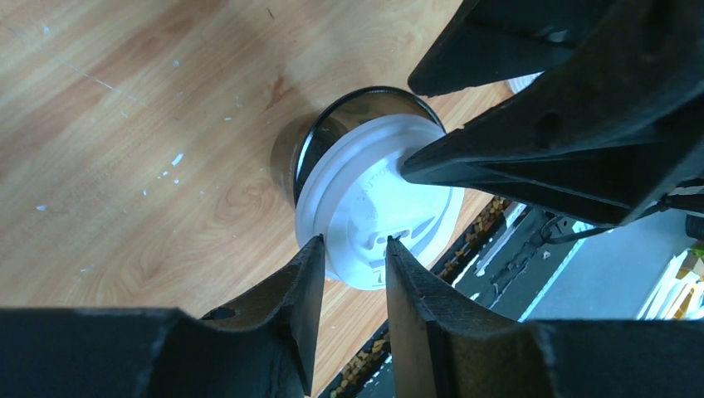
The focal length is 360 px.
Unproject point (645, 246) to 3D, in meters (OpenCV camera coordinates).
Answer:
(0.428, 0.066, 0.529)

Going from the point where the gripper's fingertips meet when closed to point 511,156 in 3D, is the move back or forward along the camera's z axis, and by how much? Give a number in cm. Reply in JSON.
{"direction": "back", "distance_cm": 5.2}

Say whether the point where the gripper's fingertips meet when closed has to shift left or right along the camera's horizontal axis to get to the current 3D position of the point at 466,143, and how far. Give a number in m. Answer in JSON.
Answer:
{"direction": "right", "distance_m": 0.035}

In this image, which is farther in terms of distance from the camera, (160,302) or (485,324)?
(160,302)

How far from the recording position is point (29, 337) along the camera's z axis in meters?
0.03

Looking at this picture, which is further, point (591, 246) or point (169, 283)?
point (591, 246)

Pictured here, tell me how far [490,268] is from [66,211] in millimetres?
351

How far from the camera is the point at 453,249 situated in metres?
0.36

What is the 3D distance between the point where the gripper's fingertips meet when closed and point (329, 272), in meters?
0.02

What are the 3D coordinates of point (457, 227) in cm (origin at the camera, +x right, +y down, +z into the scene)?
(9.2, 2.3, 33.4)

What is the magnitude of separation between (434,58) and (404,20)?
0.15 meters

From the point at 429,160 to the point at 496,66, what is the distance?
48 millimetres

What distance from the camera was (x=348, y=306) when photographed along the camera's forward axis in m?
0.29

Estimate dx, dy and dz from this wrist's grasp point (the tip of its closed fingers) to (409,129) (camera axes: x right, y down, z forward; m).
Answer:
(0.023, -0.048, 0.002)

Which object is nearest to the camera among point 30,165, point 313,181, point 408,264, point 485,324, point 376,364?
point 485,324

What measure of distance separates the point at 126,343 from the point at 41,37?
0.21 m

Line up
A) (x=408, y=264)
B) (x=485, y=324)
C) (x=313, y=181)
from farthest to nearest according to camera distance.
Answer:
(x=313, y=181) → (x=408, y=264) → (x=485, y=324)

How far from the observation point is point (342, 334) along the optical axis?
29.7 centimetres

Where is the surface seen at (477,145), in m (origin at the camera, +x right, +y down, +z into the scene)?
(0.035, -0.017, 0.106)

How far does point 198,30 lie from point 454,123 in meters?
0.20

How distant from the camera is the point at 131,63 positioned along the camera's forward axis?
0.629 ft

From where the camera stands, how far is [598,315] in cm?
50.0

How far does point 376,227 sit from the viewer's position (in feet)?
0.51

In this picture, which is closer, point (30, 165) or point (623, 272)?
point (30, 165)

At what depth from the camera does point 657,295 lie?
57.3 cm

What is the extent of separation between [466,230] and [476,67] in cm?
24.4

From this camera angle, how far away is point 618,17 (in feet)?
0.21
